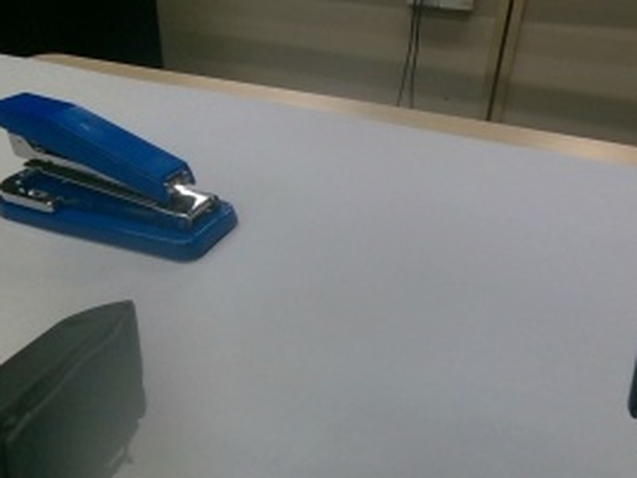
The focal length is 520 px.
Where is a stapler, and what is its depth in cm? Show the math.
Position in the image: (101, 189)
Edges: (19, 156), (234, 210)
Size in the image = √((234 - 19)² + (210 - 156)²) = 222 px
True size ≈ 12.6 cm
Depth = focal length × true size / size in the image = 520 × 12.6 / 222 = 29.5 cm
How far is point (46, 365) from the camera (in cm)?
6.9
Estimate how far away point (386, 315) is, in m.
0.228
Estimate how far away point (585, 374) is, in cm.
20.0
